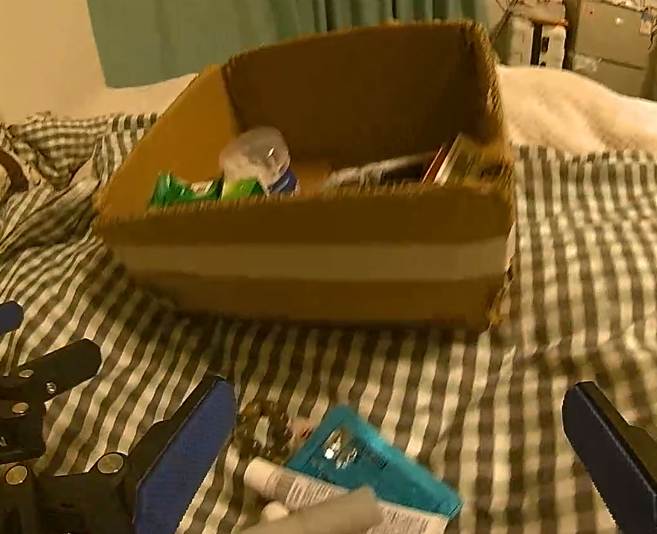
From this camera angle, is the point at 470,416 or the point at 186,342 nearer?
the point at 470,416

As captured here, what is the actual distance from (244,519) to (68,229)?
12.84 inches

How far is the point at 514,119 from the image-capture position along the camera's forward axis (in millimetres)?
383

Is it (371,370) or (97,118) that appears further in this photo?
(97,118)

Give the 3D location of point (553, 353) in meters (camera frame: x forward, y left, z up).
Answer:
(0.220, -0.143, -0.057)

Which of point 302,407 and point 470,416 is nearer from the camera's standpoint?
point 470,416

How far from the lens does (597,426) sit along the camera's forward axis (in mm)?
73

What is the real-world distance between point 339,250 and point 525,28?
5.751ft

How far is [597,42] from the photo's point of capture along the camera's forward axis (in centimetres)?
126.6

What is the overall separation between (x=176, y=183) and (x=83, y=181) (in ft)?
0.47

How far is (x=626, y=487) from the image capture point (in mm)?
56

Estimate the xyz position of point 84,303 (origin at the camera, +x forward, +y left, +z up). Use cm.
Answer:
(28.8, 21.0, -3.0)

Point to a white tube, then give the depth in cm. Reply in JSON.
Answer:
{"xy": [351, 510], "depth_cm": 16.5}

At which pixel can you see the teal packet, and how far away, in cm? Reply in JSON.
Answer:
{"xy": [377, 464], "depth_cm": 20.1}

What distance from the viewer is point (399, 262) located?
204mm

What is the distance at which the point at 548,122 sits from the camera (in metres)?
0.37

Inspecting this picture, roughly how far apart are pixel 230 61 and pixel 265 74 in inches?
1.60

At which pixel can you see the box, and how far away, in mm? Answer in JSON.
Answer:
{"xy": [313, 253], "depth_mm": 211}

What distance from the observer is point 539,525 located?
134 millimetres

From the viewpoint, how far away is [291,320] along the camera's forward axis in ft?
0.94
